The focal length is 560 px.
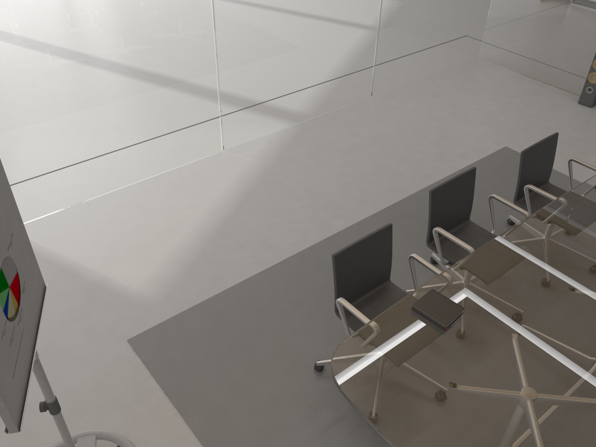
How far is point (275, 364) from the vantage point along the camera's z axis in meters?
3.25

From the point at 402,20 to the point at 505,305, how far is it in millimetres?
3977

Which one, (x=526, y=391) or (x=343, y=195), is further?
(x=343, y=195)

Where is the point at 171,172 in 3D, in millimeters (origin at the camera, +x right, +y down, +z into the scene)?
(-1079, -432, 4823)

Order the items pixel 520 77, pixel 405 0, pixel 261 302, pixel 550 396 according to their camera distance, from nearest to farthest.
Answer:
1. pixel 550 396
2. pixel 261 302
3. pixel 405 0
4. pixel 520 77

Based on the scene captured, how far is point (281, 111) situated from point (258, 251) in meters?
1.81

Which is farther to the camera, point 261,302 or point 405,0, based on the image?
point 405,0

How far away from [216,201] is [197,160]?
65 cm

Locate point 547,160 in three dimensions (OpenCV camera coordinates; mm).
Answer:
(1718, -431, 3885)

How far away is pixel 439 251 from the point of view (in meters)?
3.31

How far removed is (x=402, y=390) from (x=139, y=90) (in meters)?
3.10

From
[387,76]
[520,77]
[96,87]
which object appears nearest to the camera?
[96,87]

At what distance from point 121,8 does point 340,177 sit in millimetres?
2126

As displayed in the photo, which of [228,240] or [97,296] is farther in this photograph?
[228,240]

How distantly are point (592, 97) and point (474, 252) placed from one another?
3918 mm

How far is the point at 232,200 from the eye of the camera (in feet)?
14.8

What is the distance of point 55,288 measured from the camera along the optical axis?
3.71 metres

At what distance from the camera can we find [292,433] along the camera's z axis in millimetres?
2905

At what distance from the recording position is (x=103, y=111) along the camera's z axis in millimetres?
4197

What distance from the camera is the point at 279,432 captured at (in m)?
2.91

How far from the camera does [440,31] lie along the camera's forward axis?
627 cm

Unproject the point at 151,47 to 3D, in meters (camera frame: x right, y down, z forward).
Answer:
(-1.08, -1.30, 4.19)

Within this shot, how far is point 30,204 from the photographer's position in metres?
4.19
